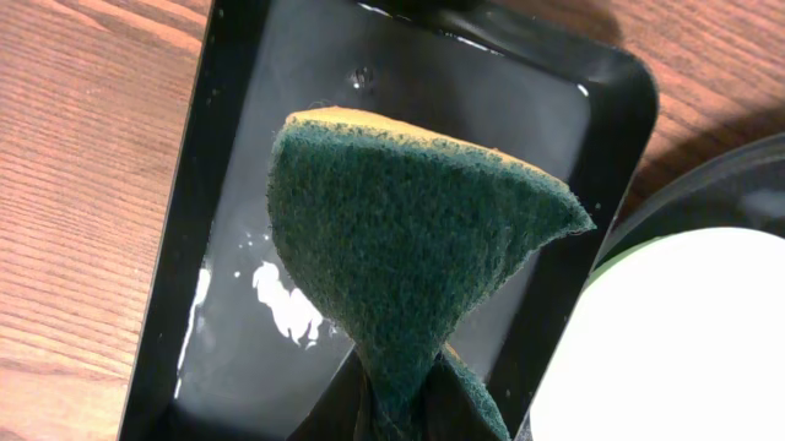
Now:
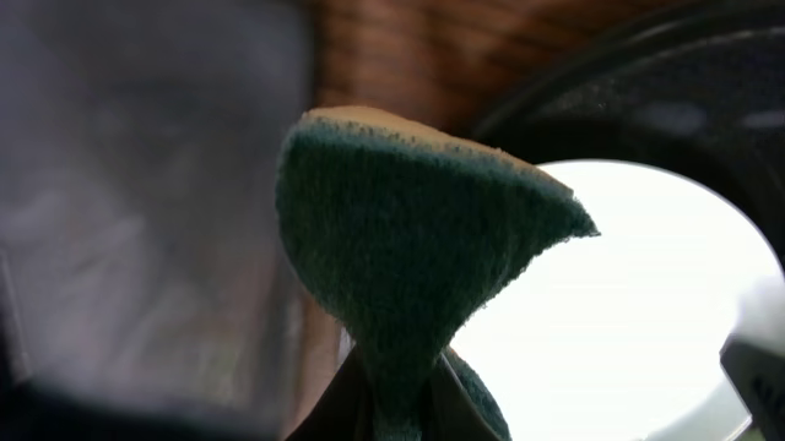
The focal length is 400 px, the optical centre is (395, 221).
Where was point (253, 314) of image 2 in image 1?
hidden
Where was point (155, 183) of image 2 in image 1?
hidden
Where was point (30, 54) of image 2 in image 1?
[295, 66]
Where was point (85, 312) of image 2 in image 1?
[240, 320]
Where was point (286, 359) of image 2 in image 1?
hidden
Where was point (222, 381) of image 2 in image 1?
hidden
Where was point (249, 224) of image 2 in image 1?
hidden
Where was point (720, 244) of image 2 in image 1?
out of view
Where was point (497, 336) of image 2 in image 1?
[637, 364]
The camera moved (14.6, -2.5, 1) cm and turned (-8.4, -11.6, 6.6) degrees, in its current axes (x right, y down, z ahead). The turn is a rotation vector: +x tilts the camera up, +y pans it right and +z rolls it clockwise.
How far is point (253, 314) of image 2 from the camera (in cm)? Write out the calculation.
Same point in image 1: hidden, so can't triangulate
Estimated depth: about 21.8 cm
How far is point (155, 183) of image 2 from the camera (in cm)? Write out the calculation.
Same point in image 1: hidden, so can't triangulate
Estimated depth: about 19.6 cm
